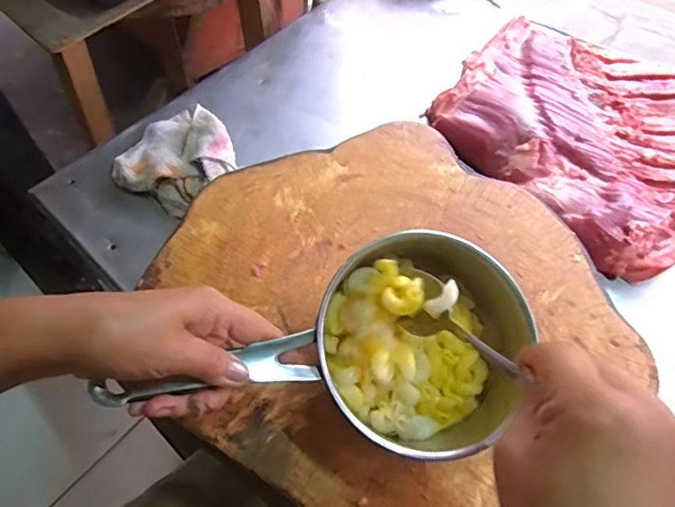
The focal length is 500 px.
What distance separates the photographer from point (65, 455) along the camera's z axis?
103.0 centimetres

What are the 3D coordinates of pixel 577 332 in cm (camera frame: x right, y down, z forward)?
(20.6, 6.7, 46.6)

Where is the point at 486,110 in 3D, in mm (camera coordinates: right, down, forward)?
(192, -188, 657)

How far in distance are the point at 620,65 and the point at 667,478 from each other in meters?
0.660

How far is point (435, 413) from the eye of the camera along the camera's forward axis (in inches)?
15.80

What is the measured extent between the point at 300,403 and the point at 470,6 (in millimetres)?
731

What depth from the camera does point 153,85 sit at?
1.344m

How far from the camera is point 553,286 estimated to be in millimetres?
489

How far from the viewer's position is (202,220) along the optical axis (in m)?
0.489

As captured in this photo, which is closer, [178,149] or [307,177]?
[307,177]

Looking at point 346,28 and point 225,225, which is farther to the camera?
point 346,28

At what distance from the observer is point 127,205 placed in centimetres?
59.5

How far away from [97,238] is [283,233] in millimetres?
240

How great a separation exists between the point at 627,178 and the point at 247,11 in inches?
24.01

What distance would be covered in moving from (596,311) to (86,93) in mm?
834

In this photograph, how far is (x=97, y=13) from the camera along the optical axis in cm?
55.3

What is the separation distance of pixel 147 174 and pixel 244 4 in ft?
1.268

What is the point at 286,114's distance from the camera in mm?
688

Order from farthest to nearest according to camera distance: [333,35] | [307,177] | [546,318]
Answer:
[333,35]
[307,177]
[546,318]

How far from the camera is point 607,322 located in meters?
0.474

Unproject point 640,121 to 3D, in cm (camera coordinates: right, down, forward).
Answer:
(38.4, -17.1, 66.6)

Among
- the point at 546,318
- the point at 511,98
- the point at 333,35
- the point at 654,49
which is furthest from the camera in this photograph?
the point at 654,49
